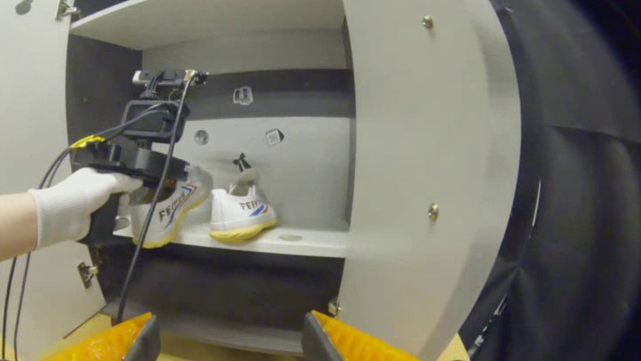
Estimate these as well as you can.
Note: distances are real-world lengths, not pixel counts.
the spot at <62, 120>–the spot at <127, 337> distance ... 47 cm
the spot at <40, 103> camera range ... 27 cm
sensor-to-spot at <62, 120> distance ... 33 cm
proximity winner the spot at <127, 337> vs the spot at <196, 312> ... The spot at <127, 337>
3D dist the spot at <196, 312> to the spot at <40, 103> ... 52 cm
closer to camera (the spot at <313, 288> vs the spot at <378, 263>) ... The spot at <378, 263>
